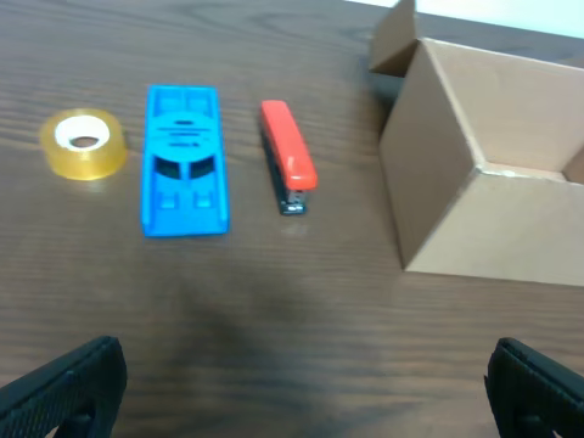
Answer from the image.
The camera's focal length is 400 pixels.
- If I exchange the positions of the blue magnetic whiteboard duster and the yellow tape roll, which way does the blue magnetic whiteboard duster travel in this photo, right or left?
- Left.
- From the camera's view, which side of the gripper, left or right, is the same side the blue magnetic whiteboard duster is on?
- Left.
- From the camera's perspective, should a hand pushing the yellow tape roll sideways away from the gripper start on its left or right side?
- Right.
